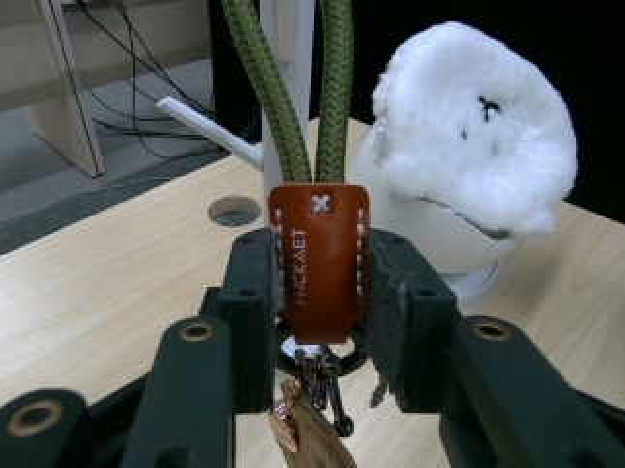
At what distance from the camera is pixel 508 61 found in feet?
0.921

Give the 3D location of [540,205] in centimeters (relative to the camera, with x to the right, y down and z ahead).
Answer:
(14.2, -1.8, 27.4)

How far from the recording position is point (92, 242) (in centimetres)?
34.3

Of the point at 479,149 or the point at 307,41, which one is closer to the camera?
the point at 307,41

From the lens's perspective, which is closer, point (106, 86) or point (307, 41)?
point (307, 41)

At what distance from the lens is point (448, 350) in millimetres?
75

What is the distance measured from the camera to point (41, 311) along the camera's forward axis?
11.20 inches

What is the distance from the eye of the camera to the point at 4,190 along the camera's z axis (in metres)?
1.418

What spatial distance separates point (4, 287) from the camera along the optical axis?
298 millimetres

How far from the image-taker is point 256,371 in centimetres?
7.5

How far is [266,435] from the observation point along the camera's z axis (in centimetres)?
23.3

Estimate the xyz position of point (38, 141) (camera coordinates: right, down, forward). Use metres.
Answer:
(-1.142, -0.386, 1.688)

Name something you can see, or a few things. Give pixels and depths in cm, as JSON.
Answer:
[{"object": "keychain", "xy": [319, 258], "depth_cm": 9.6}]

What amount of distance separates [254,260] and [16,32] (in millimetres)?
1461

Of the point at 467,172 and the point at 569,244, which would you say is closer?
the point at 467,172

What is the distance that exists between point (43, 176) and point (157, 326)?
5.008 ft

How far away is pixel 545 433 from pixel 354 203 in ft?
0.192

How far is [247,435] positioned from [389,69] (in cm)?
23.2
